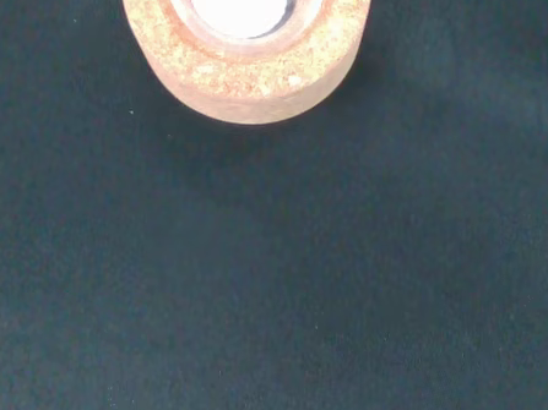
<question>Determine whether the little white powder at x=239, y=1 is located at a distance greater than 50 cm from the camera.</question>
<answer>no</answer>
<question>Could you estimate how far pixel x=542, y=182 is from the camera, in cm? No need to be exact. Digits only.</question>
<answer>25</answer>
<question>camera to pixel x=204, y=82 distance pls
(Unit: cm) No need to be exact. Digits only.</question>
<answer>23</answer>
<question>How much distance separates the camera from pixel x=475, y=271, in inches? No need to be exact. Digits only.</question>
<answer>10</answer>
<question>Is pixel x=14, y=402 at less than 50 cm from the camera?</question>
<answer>yes</answer>
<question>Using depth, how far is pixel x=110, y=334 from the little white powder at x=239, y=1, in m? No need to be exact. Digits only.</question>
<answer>0.11</answer>
